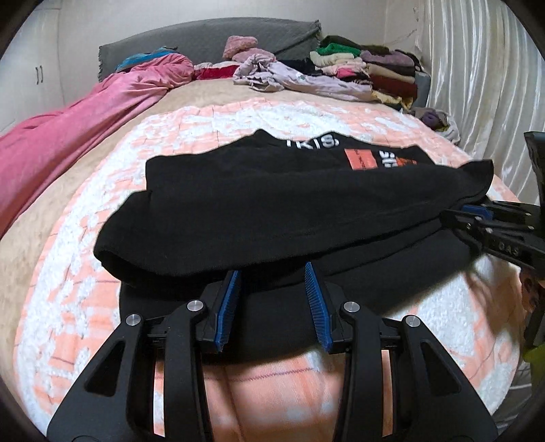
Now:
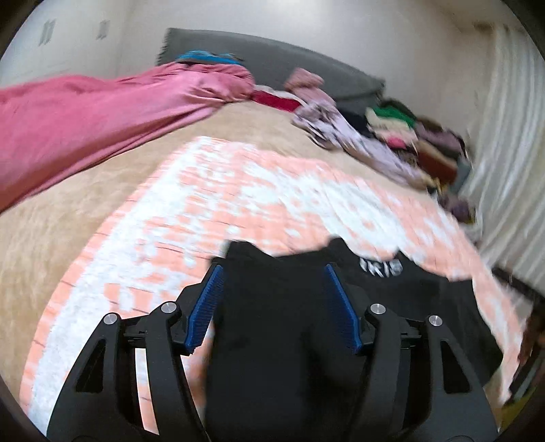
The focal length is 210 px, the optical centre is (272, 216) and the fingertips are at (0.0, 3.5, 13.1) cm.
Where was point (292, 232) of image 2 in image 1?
[222, 142]
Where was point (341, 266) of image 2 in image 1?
[262, 145]
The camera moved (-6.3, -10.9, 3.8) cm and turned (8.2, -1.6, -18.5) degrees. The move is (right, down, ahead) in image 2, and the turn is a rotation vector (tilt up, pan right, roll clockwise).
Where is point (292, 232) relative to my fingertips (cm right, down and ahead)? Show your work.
Same point in image 1: (222, 142)
Lens distortion: too large to triangulate
Estimated depth ≈ 28.4 cm
Right of the camera = (x − centre x) × depth / focal length = (292 − 272) × 28.4 / 210 = 2.7 cm
Down from the camera = (y − centre y) × depth / focal length = (232 − 216) × 28.4 / 210 = 2.2 cm
From the fingertips = (right, down, depth) − fingertips = (2.7, 2.2, 28.4) − (0.0, 3.5, 13.1) = (2.7, -1.3, 15.3) cm
Would the fingertips close on that exact spot? no
